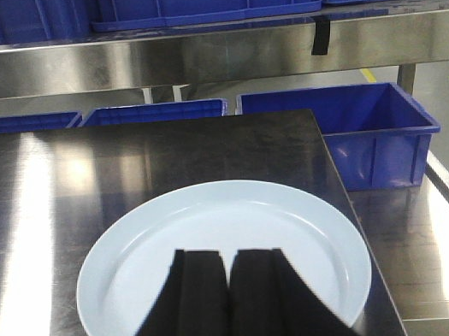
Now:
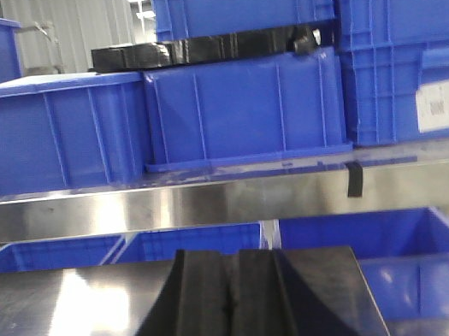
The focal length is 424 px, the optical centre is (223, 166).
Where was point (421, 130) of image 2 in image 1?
out of view
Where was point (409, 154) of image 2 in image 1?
[380, 9]
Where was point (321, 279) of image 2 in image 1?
[280, 137]
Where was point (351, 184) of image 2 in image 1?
[317, 39]
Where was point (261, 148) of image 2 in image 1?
[222, 5]
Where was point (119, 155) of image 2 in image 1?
[59, 7]
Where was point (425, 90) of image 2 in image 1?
out of view
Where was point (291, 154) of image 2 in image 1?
[254, 11]
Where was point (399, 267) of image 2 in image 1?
[356, 142]
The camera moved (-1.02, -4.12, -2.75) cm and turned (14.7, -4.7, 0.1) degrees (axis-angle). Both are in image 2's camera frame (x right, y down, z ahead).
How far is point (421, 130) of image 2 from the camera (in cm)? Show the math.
In image 1: out of view, so can't triangulate
Depth by eye ~ 70.7 cm
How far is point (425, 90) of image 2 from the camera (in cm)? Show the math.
In image 1: out of view, so can't triangulate
Depth by eye ~ 68.5 cm
